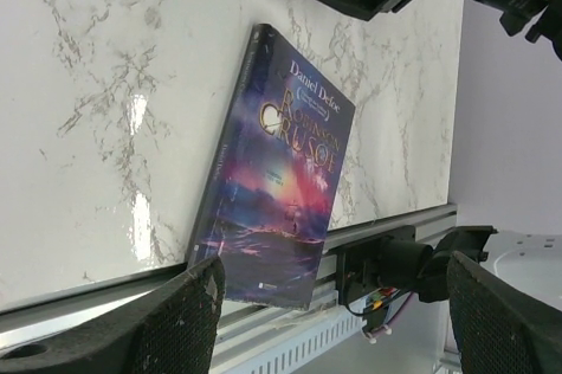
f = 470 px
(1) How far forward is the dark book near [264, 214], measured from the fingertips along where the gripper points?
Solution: About 15.7 centimeters
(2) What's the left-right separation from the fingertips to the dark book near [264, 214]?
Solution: Left 5.8 centimeters
